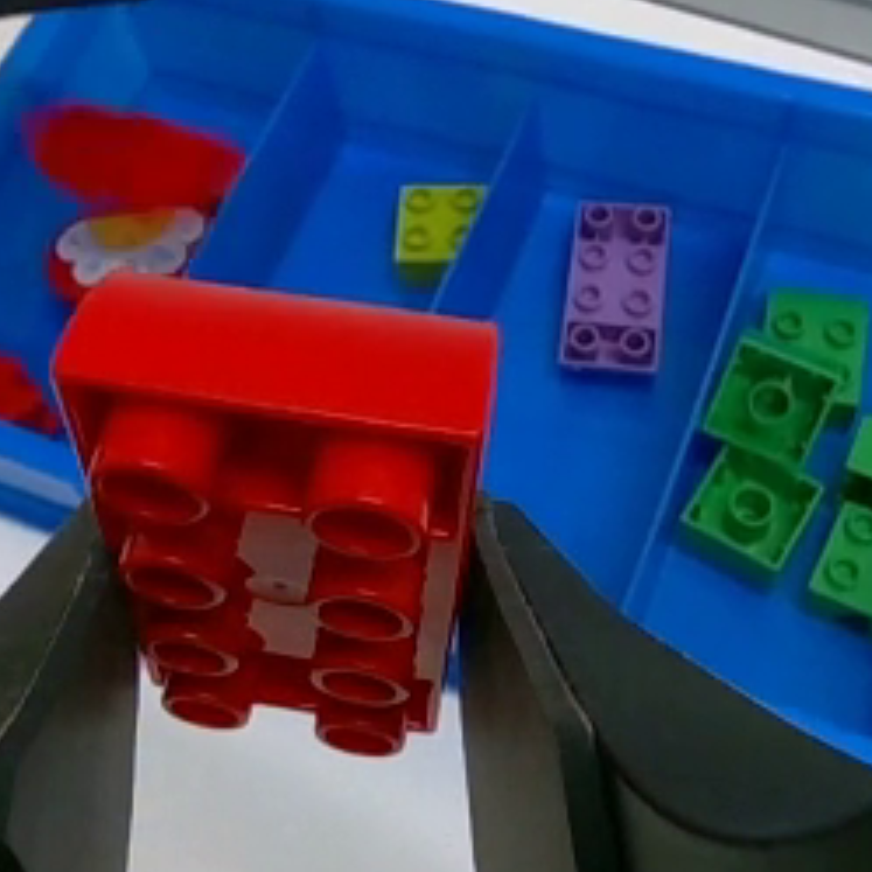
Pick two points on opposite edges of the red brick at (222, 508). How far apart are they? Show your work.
Actual size ≈ 3.1 cm
Endpoints: (89, 489), (470, 546)
Size in the image = √((470 − 89)² + (546 − 489)²) = 385 px
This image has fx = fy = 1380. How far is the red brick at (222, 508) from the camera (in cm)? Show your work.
Depth = focal length × actual size / size in the image = 1380 × 3.1 / 385 = 11.1 cm
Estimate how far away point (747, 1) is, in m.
0.559
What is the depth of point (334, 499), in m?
0.100
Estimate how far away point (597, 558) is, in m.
0.432
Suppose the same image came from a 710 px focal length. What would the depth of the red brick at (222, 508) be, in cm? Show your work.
Depth = focal length × actual size / size in the image = 710 × 3.1 / 385 = 5.7 cm
